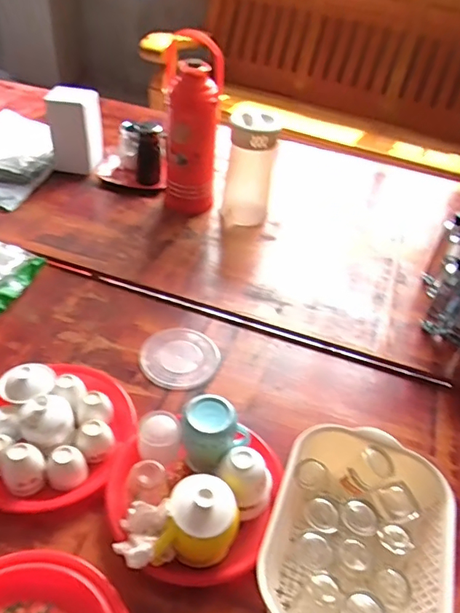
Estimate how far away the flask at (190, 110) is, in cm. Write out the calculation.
Opposite edges: (197, 29), (182, 214)
Physical size ≈ 43.9 cm
Size in the image = √((197 − 182)² + (214 − 29)²) = 186 px
Focal length ≈ 490 px
Distance = focal length × physical size ÷ size in the image = 490 × 43.9 ÷ 186 = 115.7 cm
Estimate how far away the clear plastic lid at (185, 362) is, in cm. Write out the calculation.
Opposite edges: (138, 359), (221, 359)
Physical size ≈ 15.5 cm
Size in the image = 221 − 138 = 83 px
Distance = focal length × physical size ÷ size in the image = 490 × 15.5 ÷ 83 = 91.5 cm
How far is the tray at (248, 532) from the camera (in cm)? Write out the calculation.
Opposite edges: (104, 499), (275, 499)
Physical size ≈ 23.6 cm
Size in the image = 275 − 104 = 171 px
Distance = focal length × physical size ÷ size in the image = 490 × 23.6 ÷ 171 = 67.6 cm
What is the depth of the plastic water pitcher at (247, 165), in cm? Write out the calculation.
Opposite edges: (256, 105), (244, 227)
Physical size ≈ 29.8 cm
Size in the image = √((256 − 244)² + (227 − 105)²) = 123 px
Distance = focal length × physical size ÷ size in the image = 490 × 29.8 ÷ 123 = 118.7 cm
